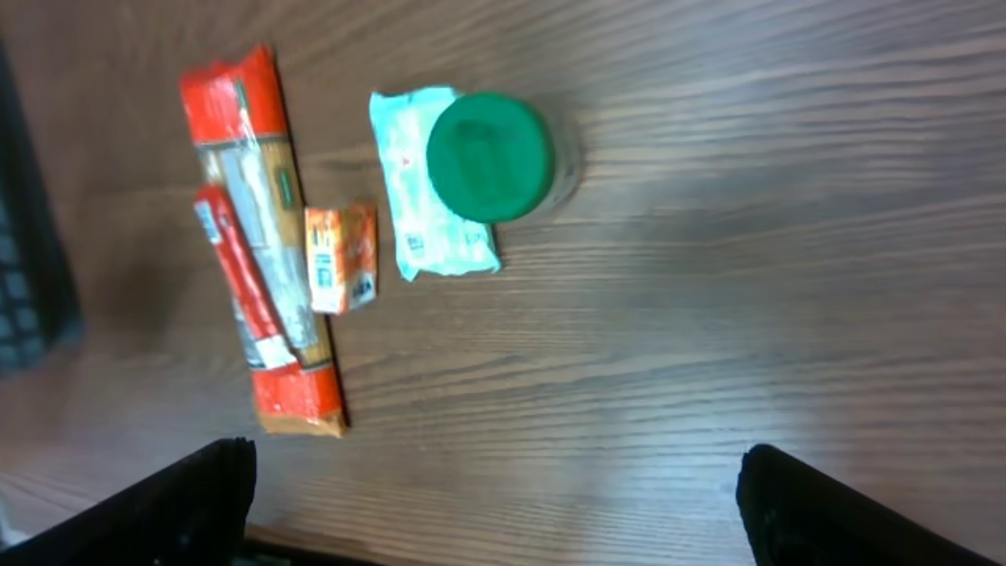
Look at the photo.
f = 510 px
the jar at (505, 159) width across: 6.1 centimeters
far object the pasta package at (231, 99) vs the jar at (505, 159): the pasta package
straight-line distance the jar at (505, 159) to the pasta package at (231, 99): 24.0 centimeters
